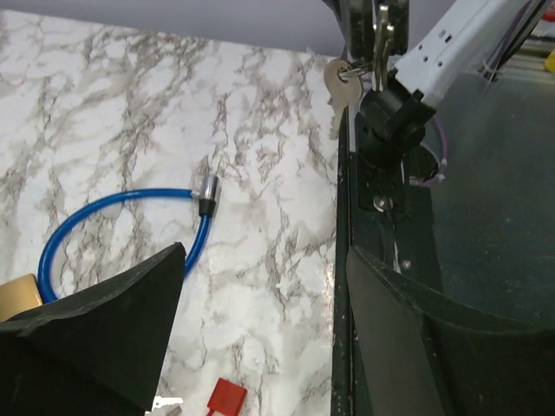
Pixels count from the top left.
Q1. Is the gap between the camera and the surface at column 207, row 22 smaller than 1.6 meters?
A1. Yes

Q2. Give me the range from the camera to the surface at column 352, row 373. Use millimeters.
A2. 389 millimeters

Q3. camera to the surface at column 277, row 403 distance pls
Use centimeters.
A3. 37.0 centimeters

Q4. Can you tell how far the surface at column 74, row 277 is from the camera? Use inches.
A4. 16.5 inches

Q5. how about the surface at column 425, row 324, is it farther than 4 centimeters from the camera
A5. Yes

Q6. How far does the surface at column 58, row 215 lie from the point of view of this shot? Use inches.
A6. 18.1 inches

